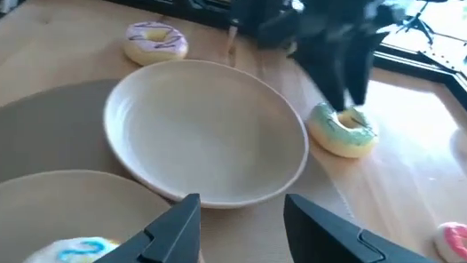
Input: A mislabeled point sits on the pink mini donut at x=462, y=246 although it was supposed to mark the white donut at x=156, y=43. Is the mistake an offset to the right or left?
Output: Right.
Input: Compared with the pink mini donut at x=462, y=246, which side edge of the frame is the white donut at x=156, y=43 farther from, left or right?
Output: Right.
